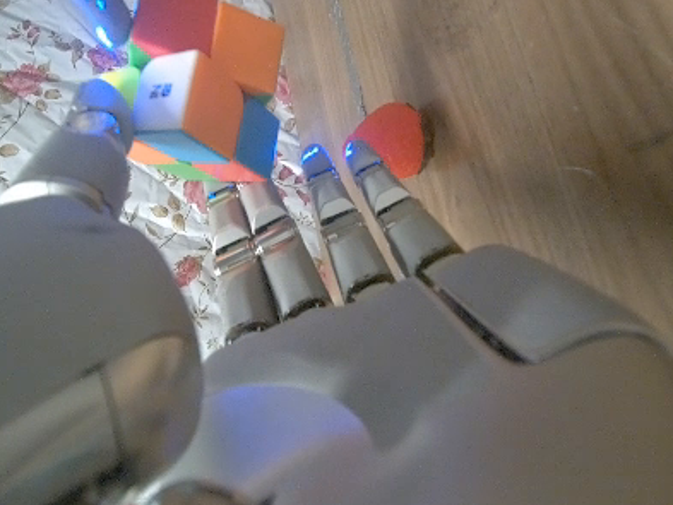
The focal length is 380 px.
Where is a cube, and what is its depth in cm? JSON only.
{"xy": [189, 106], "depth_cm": 11.4}
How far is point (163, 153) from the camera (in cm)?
12.7
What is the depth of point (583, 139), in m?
0.125
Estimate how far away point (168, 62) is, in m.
0.119
